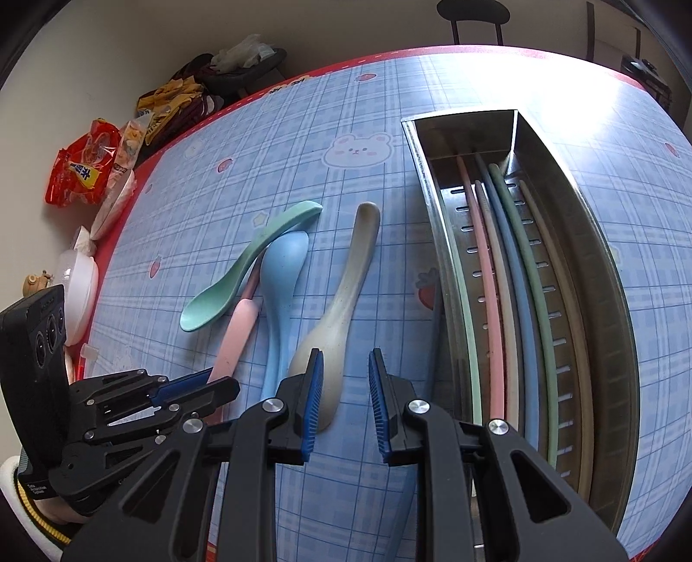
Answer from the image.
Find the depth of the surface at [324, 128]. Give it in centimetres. ~25.0 centimetres
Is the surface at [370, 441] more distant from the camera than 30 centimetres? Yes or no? No
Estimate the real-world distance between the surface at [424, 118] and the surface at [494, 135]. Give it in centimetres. ~5.8 centimetres
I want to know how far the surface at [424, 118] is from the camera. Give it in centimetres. ~15.2 centimetres
